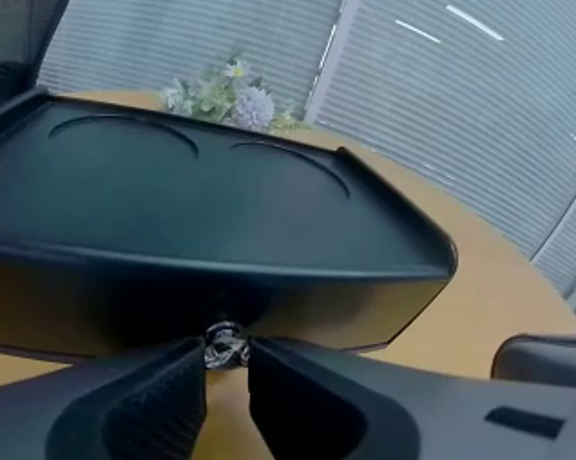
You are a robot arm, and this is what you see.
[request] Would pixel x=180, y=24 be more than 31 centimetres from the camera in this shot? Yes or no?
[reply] Yes.
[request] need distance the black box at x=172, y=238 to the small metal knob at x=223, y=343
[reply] 4.7 centimetres.
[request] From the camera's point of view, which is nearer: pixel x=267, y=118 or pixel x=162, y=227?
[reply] Pixel x=162, y=227.
